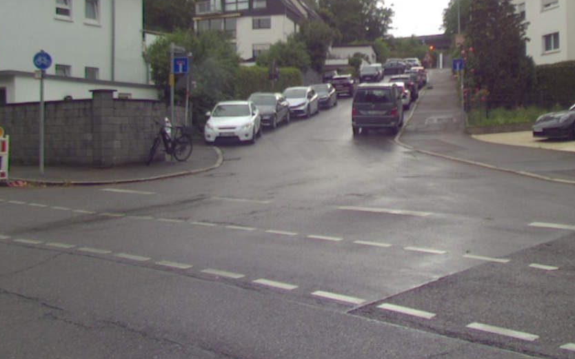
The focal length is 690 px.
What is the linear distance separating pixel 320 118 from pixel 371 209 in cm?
2634

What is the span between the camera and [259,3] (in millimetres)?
67991

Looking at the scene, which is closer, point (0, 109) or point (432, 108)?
point (0, 109)

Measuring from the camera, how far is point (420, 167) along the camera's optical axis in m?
16.8

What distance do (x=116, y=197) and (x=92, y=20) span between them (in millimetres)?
17937

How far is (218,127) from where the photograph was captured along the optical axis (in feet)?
80.4

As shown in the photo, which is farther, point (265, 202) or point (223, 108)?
point (223, 108)

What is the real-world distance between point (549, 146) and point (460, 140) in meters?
4.92

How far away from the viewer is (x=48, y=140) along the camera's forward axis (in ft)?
62.3

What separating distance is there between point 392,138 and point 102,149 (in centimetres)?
1301

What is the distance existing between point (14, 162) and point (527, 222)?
1578 cm

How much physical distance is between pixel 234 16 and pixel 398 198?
60.0 metres

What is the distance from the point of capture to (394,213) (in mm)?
9894

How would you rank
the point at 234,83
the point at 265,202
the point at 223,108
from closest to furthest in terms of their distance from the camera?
the point at 265,202
the point at 223,108
the point at 234,83

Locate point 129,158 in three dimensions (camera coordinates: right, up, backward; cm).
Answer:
(-409, 57, -1835)

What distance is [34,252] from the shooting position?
27.2 metres

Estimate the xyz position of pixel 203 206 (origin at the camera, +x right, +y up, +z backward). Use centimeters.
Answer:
(-138, -42, -1169)

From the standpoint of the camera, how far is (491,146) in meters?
21.5

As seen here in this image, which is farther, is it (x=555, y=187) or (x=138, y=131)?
(x=138, y=131)

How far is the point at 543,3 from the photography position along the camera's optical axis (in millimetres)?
44203

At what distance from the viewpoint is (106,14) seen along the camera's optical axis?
2954 centimetres

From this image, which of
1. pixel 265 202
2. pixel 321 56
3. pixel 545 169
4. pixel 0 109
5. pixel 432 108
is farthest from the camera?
pixel 321 56

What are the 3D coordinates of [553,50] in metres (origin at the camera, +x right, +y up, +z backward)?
(17.53, 8.21, -43.65)
